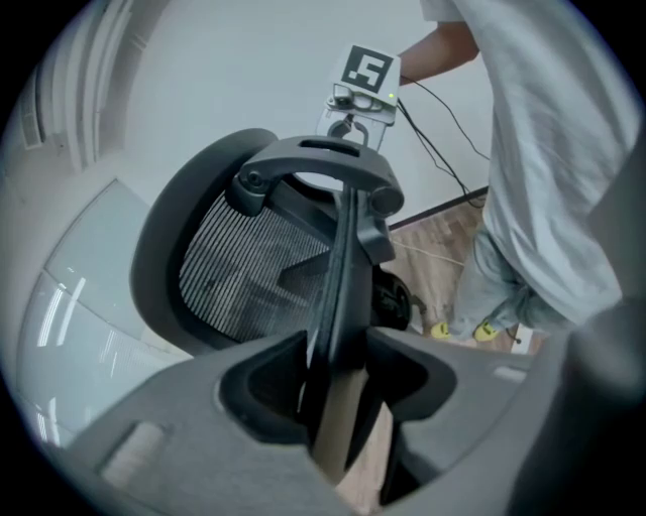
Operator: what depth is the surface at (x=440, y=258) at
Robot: approx. 1.13 m
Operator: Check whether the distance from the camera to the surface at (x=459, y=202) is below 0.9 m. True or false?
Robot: false
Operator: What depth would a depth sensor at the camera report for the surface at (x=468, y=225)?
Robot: approx. 1.07 m
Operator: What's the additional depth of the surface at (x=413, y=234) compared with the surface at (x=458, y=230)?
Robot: approx. 0.30 m
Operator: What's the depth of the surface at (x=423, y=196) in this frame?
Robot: approx. 1.29 m
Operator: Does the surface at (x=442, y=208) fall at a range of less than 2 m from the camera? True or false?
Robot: true
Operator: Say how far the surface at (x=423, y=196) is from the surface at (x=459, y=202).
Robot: approx. 0.41 m
